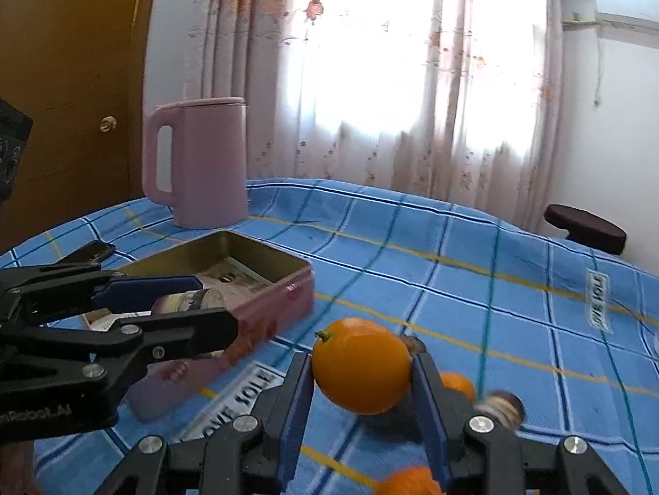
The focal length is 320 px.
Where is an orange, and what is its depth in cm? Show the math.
Position in the image: (360, 363)
Opposite edges: (351, 411), (370, 321)
Size in pixels = √((370 − 351)² + (411 − 321)²) = 92 px
True size ≈ 3.4 cm
Depth = focal length × true size ÷ size in pixels = 320 × 3.4 ÷ 92 = 11.8 cm
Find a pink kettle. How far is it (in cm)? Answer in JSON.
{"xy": [208, 196], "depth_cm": 47.0}
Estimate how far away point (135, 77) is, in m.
0.756
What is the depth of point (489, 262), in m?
0.410
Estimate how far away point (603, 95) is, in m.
1.598
